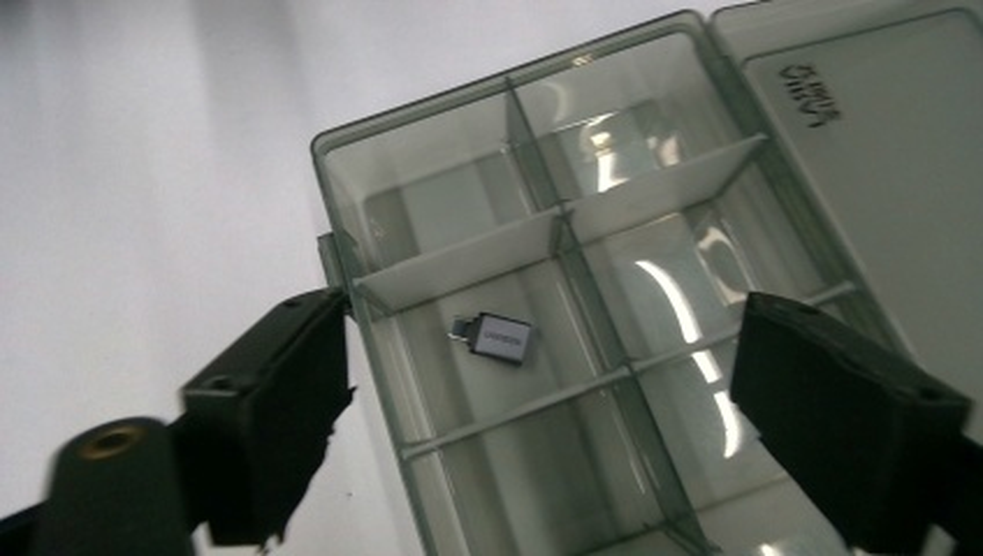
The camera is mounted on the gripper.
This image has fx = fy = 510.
the small grey USB-C adapter aperture needed: 1.3 cm
longest extent of the small grey USB-C adapter: 2.7 cm
